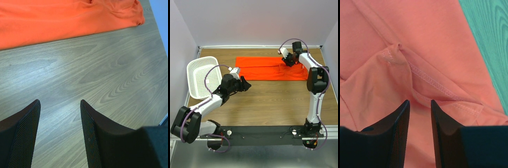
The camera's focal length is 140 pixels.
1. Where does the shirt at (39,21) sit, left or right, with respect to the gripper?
Left
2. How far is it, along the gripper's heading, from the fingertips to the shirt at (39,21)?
18.4cm
